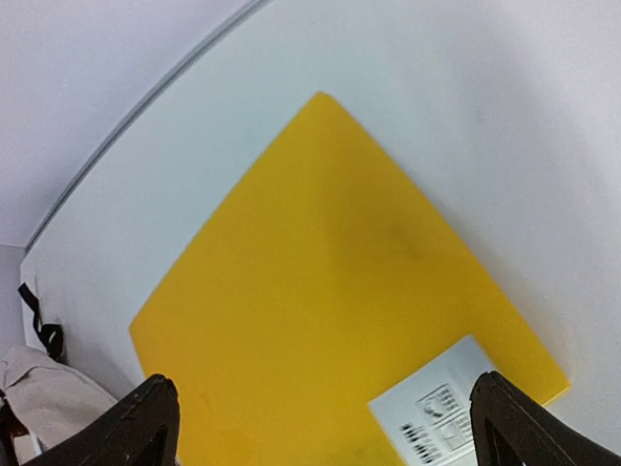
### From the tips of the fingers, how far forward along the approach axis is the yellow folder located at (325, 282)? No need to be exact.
12 centimeters.

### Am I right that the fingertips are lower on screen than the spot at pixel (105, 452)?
No.

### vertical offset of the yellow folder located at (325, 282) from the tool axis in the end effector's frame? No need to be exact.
5 centimeters down.

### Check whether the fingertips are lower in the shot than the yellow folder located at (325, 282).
Yes.

